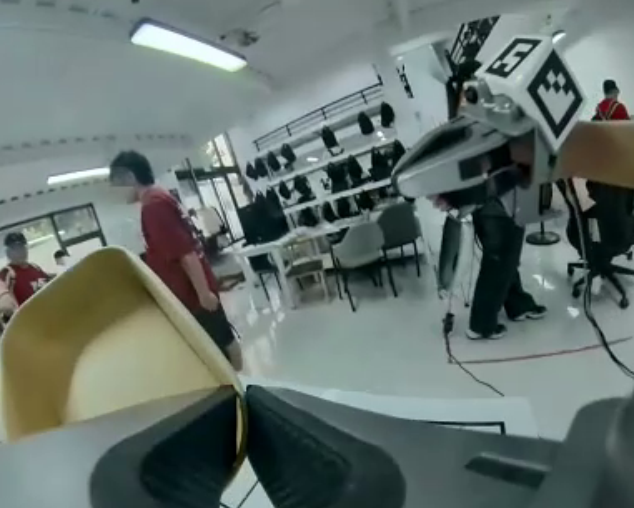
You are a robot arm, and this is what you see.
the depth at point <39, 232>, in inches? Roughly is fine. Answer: 105
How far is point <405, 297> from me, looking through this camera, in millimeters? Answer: 2557
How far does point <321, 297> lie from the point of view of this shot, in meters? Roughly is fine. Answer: 3.06
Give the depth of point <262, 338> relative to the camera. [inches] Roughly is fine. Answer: 96
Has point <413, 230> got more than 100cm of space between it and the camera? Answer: yes
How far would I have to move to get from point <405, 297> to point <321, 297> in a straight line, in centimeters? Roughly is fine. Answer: 96
